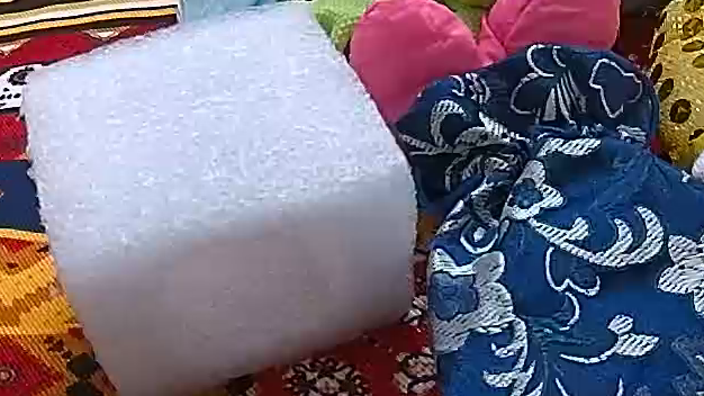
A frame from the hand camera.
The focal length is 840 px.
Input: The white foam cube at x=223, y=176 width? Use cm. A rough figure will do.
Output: 6 cm
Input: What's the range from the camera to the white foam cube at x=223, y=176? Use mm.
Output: 130 mm
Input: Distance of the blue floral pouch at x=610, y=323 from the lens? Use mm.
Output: 138 mm
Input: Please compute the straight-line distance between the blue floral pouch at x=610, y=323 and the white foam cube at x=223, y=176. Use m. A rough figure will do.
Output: 0.07 m
